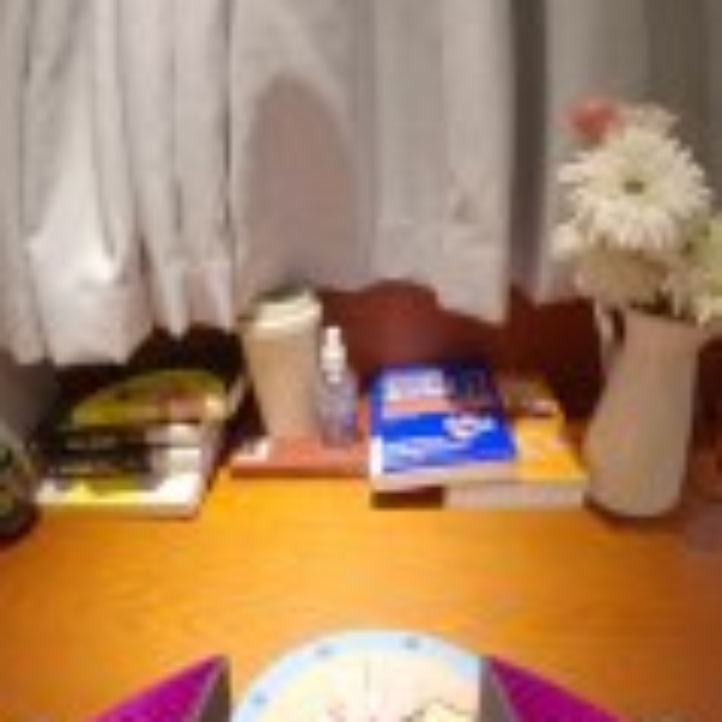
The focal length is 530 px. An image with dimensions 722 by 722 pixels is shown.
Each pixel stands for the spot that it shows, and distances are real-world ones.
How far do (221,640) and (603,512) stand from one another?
0.394 m

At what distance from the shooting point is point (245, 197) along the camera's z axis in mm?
451

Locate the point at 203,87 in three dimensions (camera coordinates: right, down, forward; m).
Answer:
(-0.127, -0.235, 0.388)

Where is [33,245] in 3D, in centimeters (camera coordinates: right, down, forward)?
(-29.3, -11.9, 40.9)

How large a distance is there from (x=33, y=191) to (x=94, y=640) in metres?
0.411

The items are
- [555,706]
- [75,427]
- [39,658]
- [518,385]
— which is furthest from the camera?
[518,385]

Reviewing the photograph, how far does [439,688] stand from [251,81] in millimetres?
504

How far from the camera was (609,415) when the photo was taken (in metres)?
0.485

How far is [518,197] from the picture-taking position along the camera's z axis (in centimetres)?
50.5

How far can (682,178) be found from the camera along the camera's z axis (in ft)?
1.045

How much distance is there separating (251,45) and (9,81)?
22.6 cm

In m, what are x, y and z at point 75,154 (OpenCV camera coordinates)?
(-0.245, -0.195, 0.395)

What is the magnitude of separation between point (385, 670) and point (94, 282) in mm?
397

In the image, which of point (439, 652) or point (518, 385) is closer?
point (439, 652)

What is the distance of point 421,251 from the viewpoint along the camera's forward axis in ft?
1.900

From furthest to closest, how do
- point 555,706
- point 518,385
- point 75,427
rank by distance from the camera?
point 518,385 → point 75,427 → point 555,706

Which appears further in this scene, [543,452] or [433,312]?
[433,312]

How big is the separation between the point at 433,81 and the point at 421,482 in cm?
41.3

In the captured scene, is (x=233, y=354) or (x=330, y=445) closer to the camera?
(x=330, y=445)

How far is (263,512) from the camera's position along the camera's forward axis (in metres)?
0.524

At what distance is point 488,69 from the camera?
15.25 inches

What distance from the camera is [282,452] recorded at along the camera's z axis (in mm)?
578

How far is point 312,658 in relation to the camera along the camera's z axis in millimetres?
365
